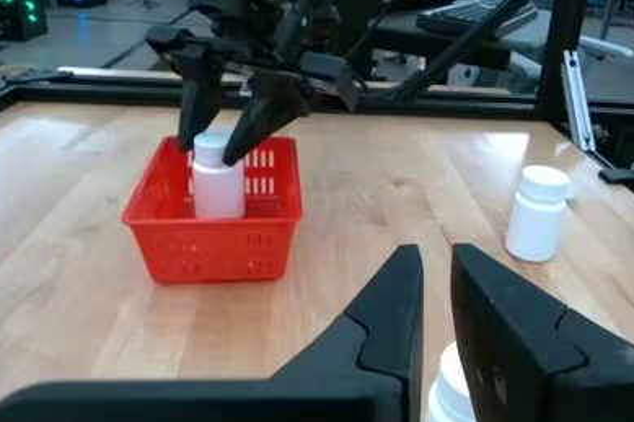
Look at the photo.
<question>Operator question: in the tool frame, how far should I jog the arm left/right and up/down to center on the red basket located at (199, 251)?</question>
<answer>left 133 mm, down 117 mm</answer>
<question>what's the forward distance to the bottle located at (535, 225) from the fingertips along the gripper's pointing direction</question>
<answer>280 mm</answer>
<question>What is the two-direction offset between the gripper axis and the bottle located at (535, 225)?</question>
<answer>right 109 mm, down 129 mm</answer>
